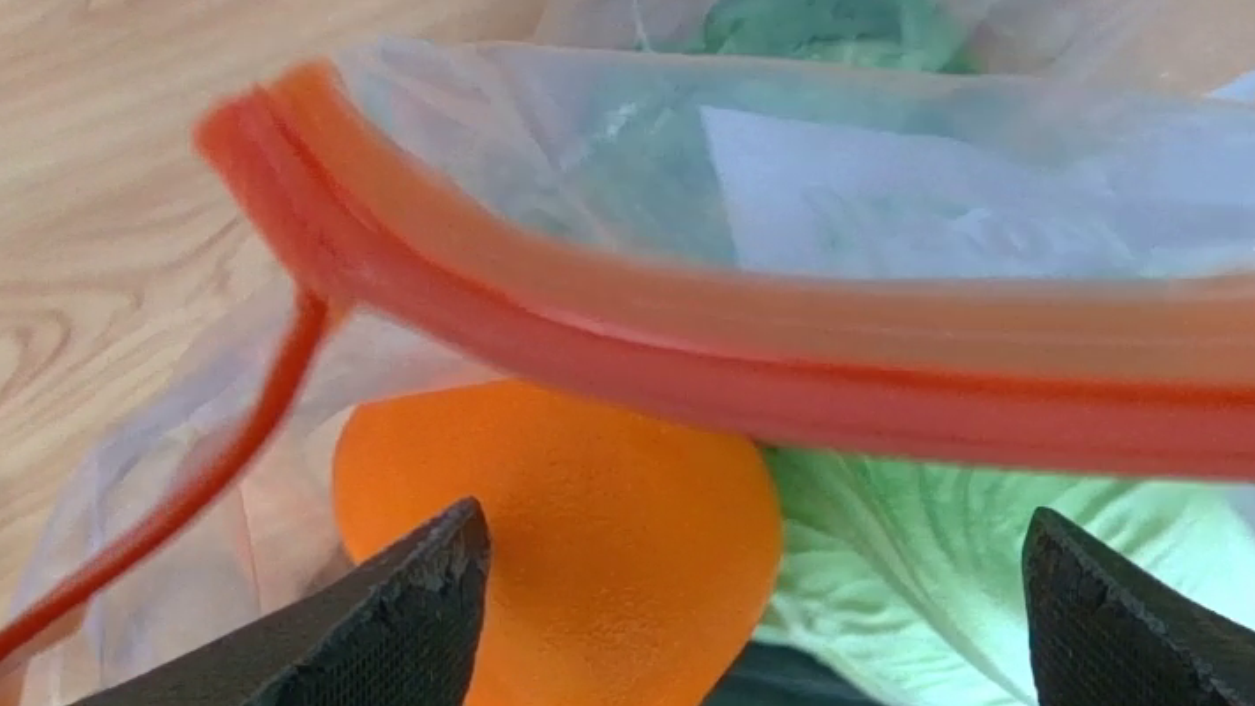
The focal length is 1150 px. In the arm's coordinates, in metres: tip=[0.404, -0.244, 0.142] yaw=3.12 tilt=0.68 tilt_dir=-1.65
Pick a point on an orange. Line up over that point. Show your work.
Orange: at (631, 498)
Spot straight below the gripper: (749, 494)
Gap right in the image ≈ -0.017 m
Gap up in the image ≈ 0.001 m
Image right, in the arm's axes = (cos(yaw), sin(yaw)) = (cos(3.12), sin(3.12)) = (-1.000, 0.022)
Image up, in the arm's axes = (-sin(yaw), cos(yaw)) = (-0.022, -1.000)
Move = gap right · image right + gap up · image up = -0.017 · (-1.000, 0.022) + 0.001 · (-0.022, -1.000) = (0.017, -0.001) m
Goal = tip + move = (0.404, -0.244) + (0.017, -0.001) = (0.421, -0.245) m
Length of the move = √(0.017² + (-0.001)²) = 0.017 m
Already lined up (within 0.02 m)? 0.017 < 0.02, so yes
